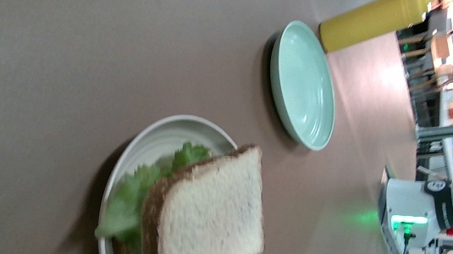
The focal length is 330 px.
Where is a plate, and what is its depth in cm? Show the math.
Location: (301, 85)
Edge pixels: (289, 24), (314, 149)
Size in pixels = √((314 − 289)² + (149 − 24)²) = 127 px
True size ≈ 19.8 cm
Distance = focal length × true size ÷ size in pixels = 330 × 19.8 ÷ 127 = 51.4 cm
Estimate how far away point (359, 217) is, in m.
0.726
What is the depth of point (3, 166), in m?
0.211
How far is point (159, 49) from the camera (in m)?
0.324
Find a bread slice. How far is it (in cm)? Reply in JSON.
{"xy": [201, 230], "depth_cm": 25.8}
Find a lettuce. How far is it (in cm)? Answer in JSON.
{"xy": [121, 222], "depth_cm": 23.2}
